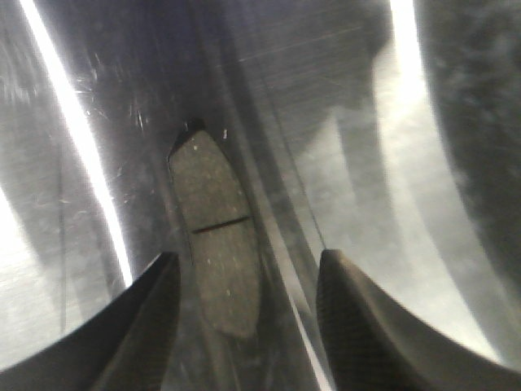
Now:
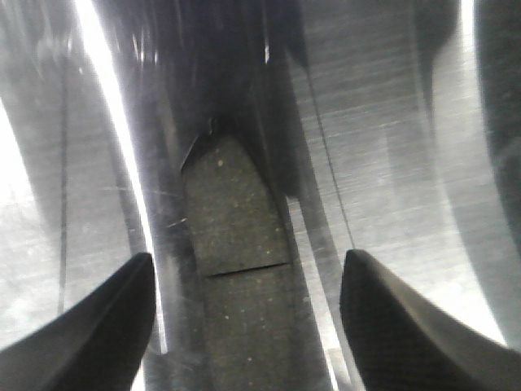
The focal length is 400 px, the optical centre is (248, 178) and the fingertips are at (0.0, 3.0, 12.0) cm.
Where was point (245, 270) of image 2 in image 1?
[219, 224]
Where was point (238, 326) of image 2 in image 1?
[218, 267]
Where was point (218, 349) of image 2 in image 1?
[204, 287]
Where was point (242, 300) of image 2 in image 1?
[219, 247]
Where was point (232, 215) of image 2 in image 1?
[206, 184]
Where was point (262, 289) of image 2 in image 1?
[233, 238]
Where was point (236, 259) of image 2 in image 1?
[212, 216]
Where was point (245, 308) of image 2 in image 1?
[222, 253]
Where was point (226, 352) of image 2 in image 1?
[211, 288]
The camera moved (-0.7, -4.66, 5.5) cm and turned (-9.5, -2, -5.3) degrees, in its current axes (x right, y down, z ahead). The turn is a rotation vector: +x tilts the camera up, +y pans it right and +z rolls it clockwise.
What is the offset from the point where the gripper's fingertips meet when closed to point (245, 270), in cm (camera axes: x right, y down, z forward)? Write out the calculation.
Match in image 1: (219, 224)
Lens distortion: small
Corrected for the turn = (219, 224) rotated by (9.5, 2, 5.3) degrees = (232, 155)
Disparity in y = 155 − 270 = -115 px
Pixels from centre = 155 − 178 = -23 px
Depth = (focal length × move down − pixels from centre × move ahead) / disparity = (400 × (-4.66) − (-23) × 5.5) / (-115) = (-1864 − (-126.5)) / (-115) = -1737.5 / (-115) = 15.1 cm
Right of the camera = (x − centre x) × depth / focal length = (245 − 248) × 15.1 / 400 = -0.1 cm
Down from the camera = (y − centre y) × depth / focal length = (270 − 178) × 15.1 / 400 = 3.5 cm
Offset = (right, down, depth) − fingertips = (-0.1, 3.5, 15.1) − (0.0, 3.0, 12.0) = (-0.1, 0.5, 3.1) cm
Between the fingers? no
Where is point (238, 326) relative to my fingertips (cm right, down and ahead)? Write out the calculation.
Match in image 1: (218, 267)
Lens distortion: small
Corrected for the turn = (218, 267) rotated by (9.5, 2, 5.3) degrees = (228, 197)
Disparity in y = 197 − 326 = -129 px
Pixels from centre = 197 − 178 = 19 px
Depth = (focal length × move down − pixels from centre × move ahead) / disparity = (400 × (-4.66) − 19 × 5.5) / (-129) = (-1864 − 104.5) / (-129) = -1968.5 / (-129) = 15.3 cm
Right of the camera = (x − centre x) × depth / focal length = (238 − 248) × 15.3 / 400 = -0.4 cm
Down from the camera = (y − centre y) × depth / focal length = (326 − 178) × 15.3 / 400 = 5.7 cm
Offset = (right, down, depth) − fingertips = (-0.4, 5.7, 15.3) − (0.0, 3.0, 12.0) = (-0.4, 2.7, 3.3) cm
Between the fingers? no
